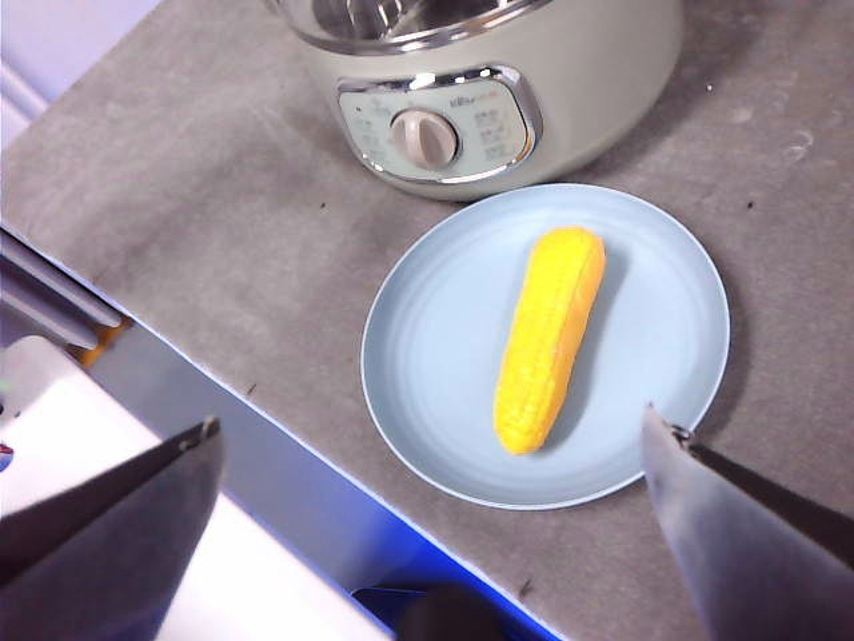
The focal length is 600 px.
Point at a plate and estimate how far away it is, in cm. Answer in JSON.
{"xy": [657, 339], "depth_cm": 32.5}
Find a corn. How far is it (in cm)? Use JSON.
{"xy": [565, 273], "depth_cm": 32.3}
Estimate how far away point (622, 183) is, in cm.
39.2
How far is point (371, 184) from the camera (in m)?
0.469
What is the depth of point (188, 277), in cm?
48.0
